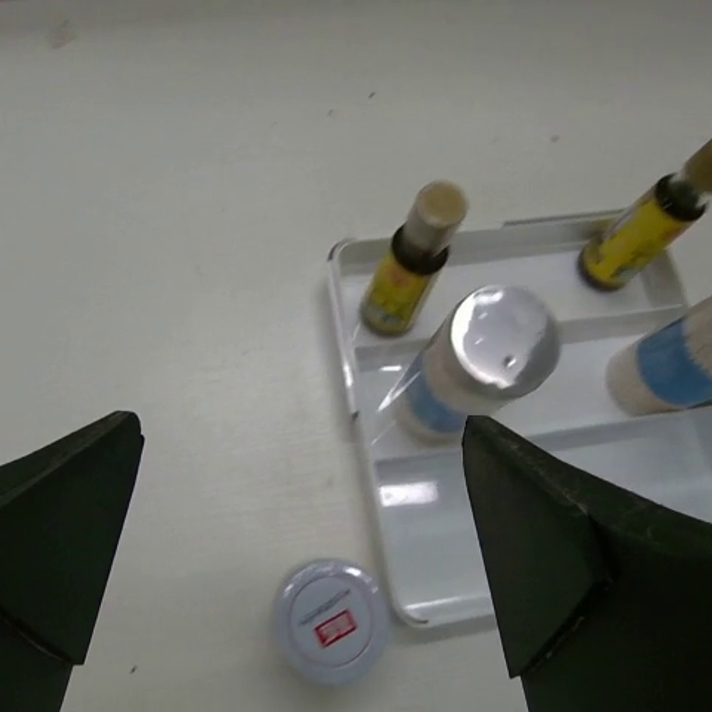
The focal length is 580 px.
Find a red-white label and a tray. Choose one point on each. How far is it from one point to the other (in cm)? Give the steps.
Red-white label: at (338, 626), depth ≈ 30.1 cm
Tray: at (681, 460), depth ≈ 43.6 cm
Offset across the image ≈ 27.1 cm
Depth offset = 43.6 - 30.1 = 13.5 cm
Straight-line distance = sqrt(offset across the image^2 + depth offset^2) = sqrt(27.1^2 + 13.5^2) = 30.3 cm
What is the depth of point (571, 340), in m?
0.46
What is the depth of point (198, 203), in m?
0.49
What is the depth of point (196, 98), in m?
0.53
